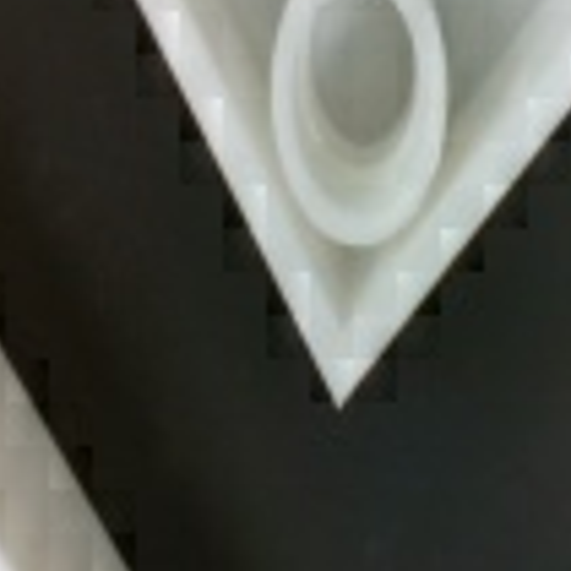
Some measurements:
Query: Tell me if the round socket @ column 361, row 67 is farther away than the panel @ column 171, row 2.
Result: yes
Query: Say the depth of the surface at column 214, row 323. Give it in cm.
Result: 19.8 centimetres
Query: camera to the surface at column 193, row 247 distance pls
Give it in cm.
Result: 19.6 centimetres
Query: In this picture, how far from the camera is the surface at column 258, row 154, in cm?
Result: 16.3 centimetres
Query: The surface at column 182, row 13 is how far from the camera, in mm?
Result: 157 millimetres
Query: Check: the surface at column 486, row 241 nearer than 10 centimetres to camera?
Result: no
